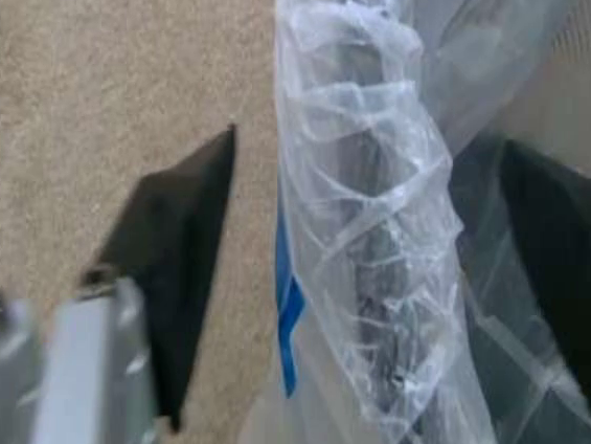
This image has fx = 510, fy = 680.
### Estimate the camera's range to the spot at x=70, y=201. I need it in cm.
34.7 cm

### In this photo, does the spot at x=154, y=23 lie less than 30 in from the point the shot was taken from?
yes

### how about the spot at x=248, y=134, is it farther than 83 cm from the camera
no

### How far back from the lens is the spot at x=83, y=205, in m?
0.347 m

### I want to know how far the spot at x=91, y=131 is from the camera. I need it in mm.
356 mm

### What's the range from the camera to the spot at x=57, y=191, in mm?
349 mm

